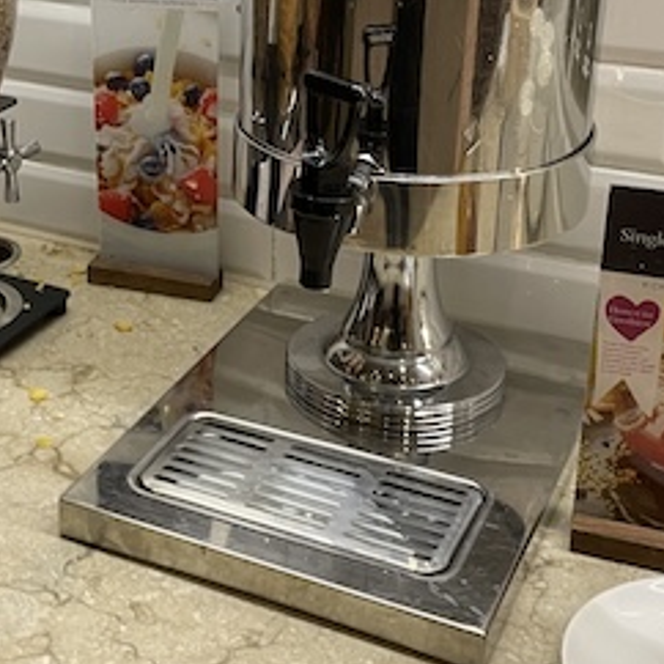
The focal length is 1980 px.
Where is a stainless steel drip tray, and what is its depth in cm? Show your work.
Pixel: (336, 492)
Edges: (83, 476), (544, 508)
Apparent size = sqrt((544 - 83)^2 + (508 - 476)^2) = 462 px
Physical size: about 24.3 cm
Distance from the camera = focal length * physical size / apparent size = 1980 * 24.3 / 462 = 104.1 cm
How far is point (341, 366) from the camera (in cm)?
116.2
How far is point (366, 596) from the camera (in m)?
0.963
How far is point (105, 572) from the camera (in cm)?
102.2
